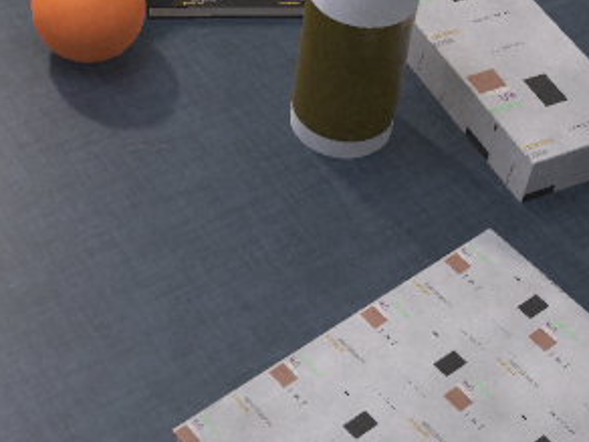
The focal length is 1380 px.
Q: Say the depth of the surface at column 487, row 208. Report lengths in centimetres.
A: approximately 88 centimeters
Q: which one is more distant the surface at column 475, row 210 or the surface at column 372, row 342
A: the surface at column 475, row 210
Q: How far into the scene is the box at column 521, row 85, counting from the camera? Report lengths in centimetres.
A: approximately 91 centimeters
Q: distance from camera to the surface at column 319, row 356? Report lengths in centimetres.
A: approximately 75 centimeters
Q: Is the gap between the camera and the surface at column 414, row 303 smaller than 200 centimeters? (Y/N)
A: Y
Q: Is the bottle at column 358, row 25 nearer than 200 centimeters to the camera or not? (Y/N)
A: Y
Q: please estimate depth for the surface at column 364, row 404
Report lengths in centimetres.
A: approximately 73 centimeters
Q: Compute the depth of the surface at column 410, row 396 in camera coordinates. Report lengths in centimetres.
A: approximately 74 centimeters
